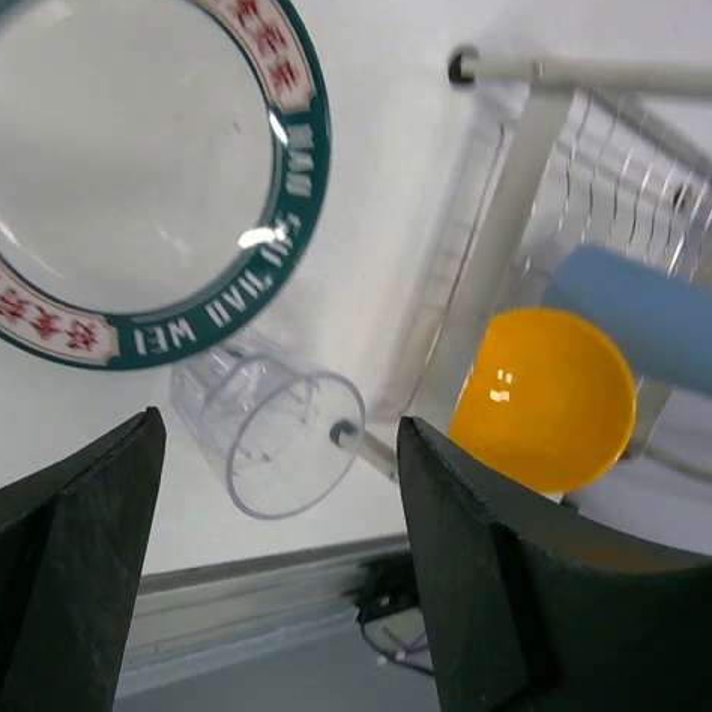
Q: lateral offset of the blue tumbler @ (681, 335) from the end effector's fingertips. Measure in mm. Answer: 246 mm to the right, more or less.
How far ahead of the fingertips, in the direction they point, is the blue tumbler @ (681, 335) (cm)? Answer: Roughly 16.9 cm ahead of the tips.
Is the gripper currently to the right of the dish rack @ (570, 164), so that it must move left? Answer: No
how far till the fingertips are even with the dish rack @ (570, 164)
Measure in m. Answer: 0.342 m more.
